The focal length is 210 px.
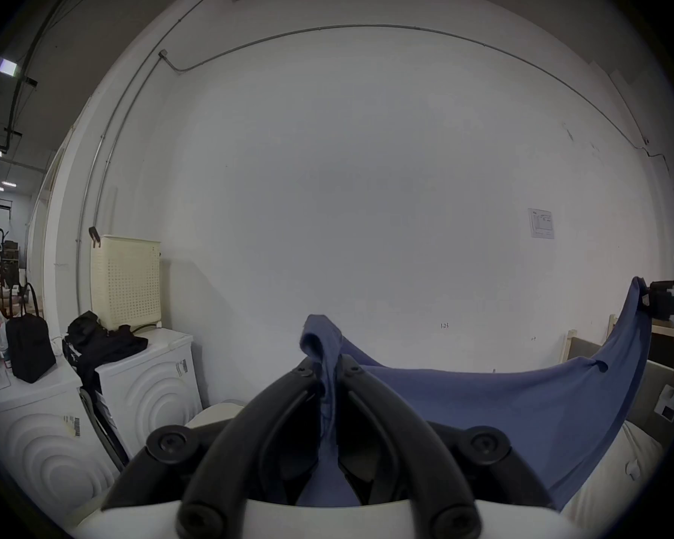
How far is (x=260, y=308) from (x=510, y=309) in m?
1.38

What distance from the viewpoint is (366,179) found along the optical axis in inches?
39.50

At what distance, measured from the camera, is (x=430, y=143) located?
971mm

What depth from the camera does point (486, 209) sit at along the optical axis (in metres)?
0.95

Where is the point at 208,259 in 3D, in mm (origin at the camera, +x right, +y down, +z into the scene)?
(-735, -56, 1082)

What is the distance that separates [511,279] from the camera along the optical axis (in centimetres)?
93.6

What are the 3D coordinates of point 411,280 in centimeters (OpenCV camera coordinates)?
(35.6, 5.6, 98.7)

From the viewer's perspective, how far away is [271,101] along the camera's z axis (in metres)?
1.05

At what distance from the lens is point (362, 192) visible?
3.299 ft

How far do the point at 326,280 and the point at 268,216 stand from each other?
0.45m

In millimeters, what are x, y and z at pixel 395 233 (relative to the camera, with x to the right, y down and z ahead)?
(281, -173, 993)

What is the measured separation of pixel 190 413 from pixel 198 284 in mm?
760

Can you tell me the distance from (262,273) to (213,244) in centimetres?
36.0

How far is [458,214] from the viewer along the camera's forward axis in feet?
3.16

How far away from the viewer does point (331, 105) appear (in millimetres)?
1015

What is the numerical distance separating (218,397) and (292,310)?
827mm

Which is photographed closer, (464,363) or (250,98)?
(464,363)

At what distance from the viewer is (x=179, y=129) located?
111.3cm

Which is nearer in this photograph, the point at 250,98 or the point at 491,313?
the point at 491,313

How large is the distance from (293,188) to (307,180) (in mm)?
85
